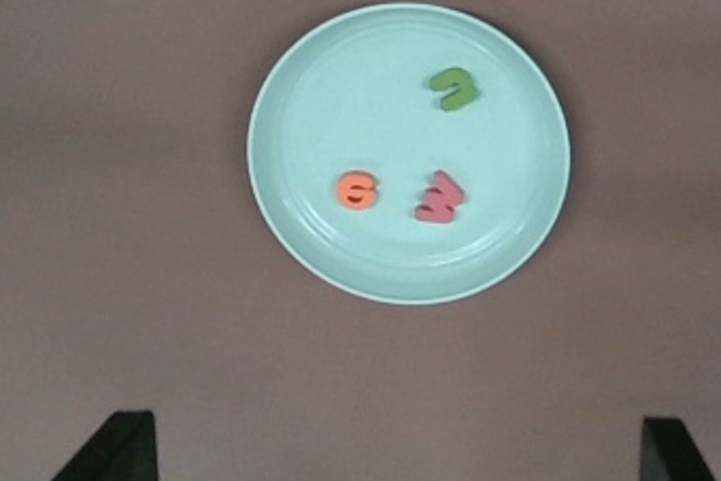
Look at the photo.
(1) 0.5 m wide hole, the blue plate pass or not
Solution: Yes
